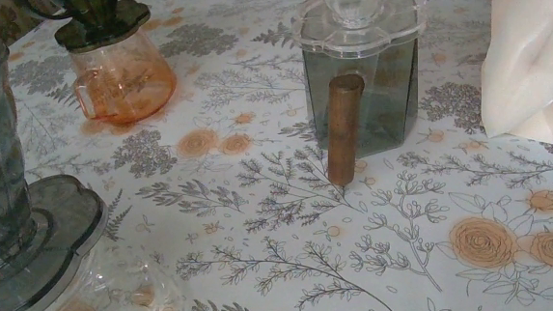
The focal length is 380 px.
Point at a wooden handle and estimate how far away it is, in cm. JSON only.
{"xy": [345, 88], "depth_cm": 22.6}
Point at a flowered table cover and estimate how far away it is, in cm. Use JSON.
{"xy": [302, 273], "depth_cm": 25.8}
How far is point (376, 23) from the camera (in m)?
0.24
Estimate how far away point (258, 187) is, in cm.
31.8
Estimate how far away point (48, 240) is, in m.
0.16
